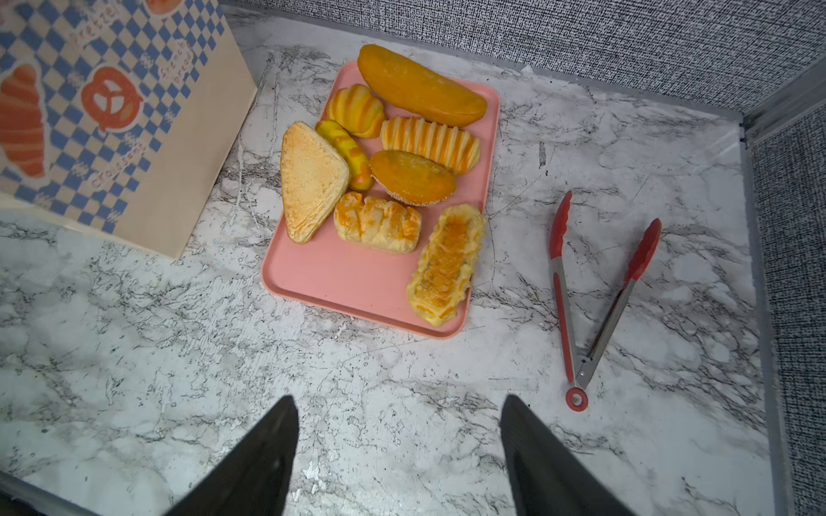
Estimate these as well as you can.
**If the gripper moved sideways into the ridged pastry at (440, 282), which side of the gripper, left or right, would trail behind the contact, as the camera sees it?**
Left

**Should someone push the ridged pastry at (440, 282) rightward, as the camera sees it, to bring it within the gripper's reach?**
No

